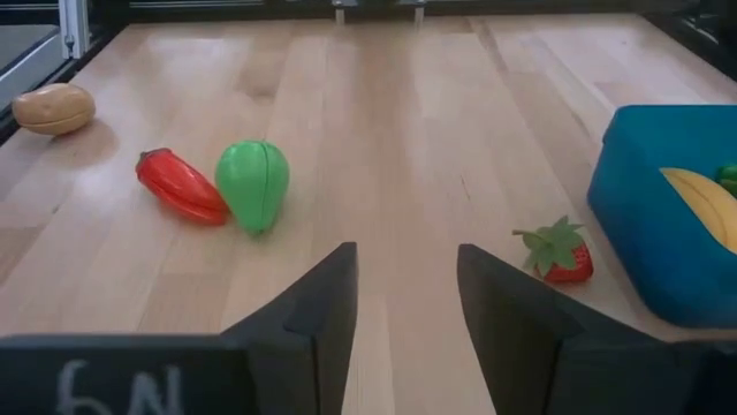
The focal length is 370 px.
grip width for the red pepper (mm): 33
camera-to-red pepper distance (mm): 261
